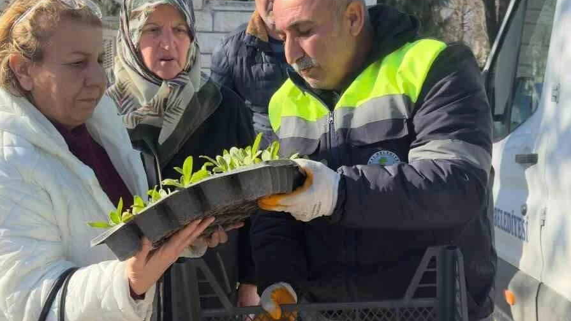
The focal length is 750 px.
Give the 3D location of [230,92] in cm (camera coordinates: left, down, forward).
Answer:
(18, -22, 247)

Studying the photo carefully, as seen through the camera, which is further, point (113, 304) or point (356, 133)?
point (356, 133)

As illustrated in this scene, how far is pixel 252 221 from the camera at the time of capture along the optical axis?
2017 millimetres

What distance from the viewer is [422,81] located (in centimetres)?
178

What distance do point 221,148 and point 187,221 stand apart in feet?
3.51

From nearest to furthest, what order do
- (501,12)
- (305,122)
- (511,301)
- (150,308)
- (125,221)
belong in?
(125,221), (150,308), (305,122), (511,301), (501,12)

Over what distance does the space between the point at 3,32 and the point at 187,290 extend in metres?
0.76

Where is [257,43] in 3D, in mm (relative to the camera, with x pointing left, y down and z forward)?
(134, -553, 3575)

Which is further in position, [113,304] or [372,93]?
[372,93]

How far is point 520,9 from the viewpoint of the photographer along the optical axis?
3842mm

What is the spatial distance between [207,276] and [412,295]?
0.50 meters

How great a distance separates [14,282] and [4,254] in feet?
0.21

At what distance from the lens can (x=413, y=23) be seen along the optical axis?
1981mm

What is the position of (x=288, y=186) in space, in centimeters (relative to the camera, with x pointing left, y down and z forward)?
(0, 5, 135)

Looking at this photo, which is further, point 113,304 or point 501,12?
point 501,12

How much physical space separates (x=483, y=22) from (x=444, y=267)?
2660 cm

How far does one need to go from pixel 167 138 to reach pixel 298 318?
697 mm

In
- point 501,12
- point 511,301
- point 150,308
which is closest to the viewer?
point 150,308

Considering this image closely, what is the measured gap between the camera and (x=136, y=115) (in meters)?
2.22

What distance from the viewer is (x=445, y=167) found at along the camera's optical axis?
162 cm

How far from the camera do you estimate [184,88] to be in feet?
7.29

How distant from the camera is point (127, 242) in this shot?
1267 millimetres

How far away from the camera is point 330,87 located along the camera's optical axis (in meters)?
1.94
